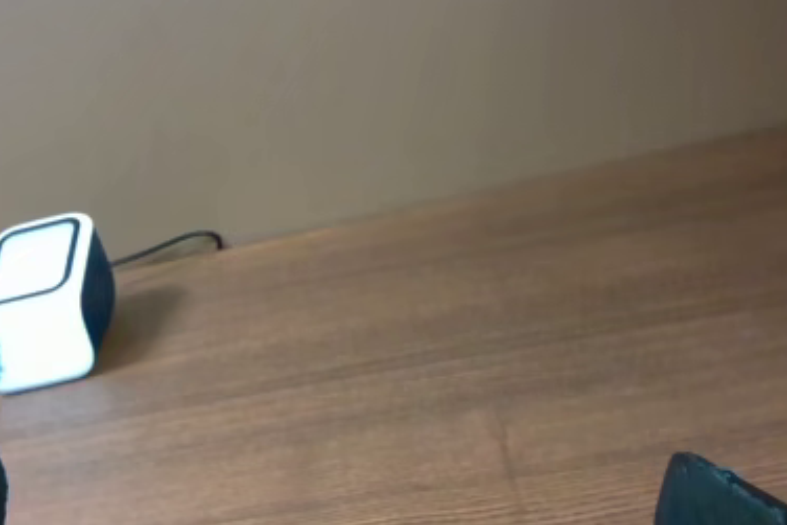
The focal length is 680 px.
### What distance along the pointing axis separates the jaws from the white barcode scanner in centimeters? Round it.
34 cm

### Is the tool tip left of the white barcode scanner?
nope

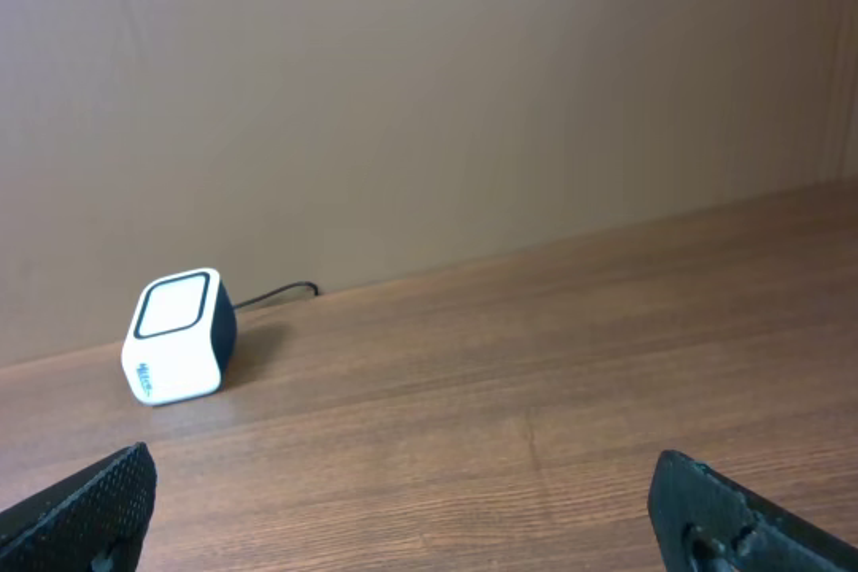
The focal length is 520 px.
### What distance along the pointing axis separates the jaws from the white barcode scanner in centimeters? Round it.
35 cm

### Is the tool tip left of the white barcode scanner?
nope

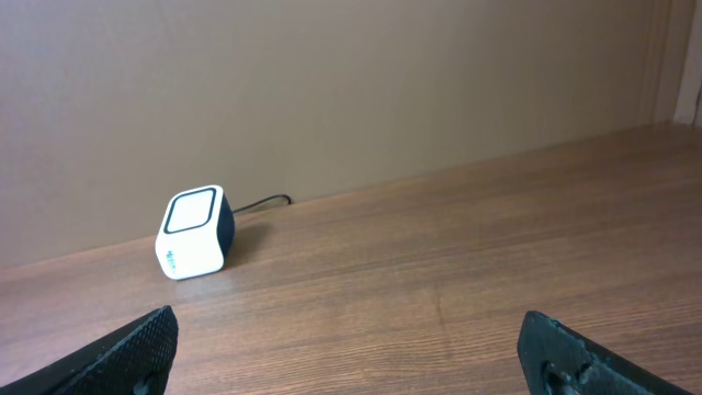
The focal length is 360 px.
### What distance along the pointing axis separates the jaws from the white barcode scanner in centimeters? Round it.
34 cm

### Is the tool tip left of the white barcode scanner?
nope

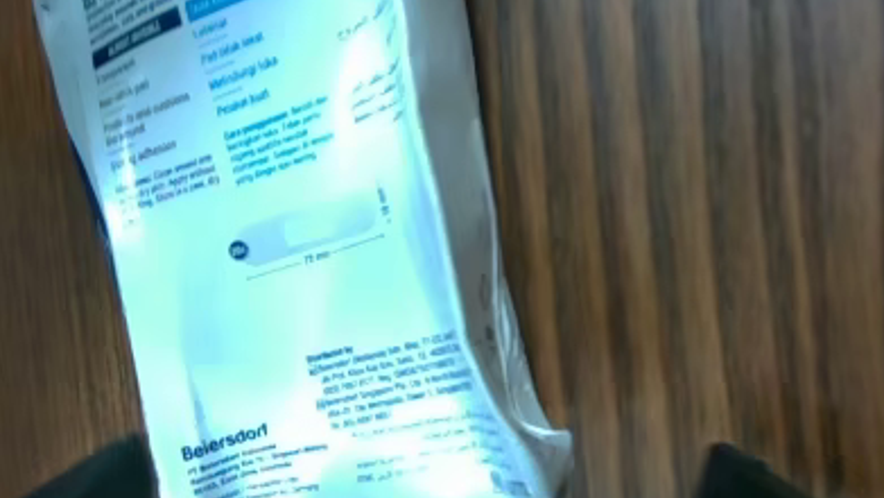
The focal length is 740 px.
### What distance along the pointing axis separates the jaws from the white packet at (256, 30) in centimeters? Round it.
4 cm

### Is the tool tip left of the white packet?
nope

